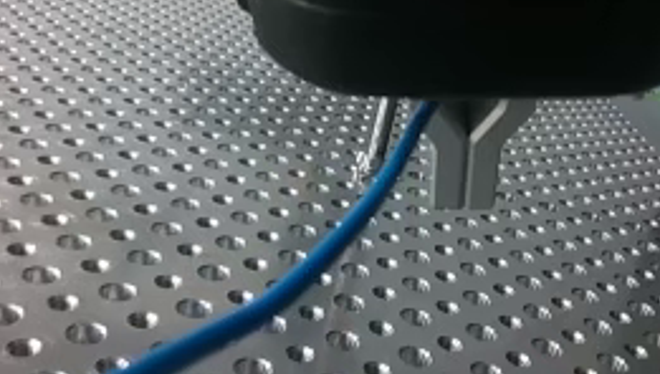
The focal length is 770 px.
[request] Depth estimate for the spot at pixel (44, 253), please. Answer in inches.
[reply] approx. 8.7 inches
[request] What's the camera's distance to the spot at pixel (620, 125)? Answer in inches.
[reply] approx. 20.2 inches
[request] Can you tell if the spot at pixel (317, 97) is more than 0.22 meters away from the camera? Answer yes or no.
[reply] yes
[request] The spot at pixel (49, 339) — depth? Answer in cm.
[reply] approx. 18.7 centimeters
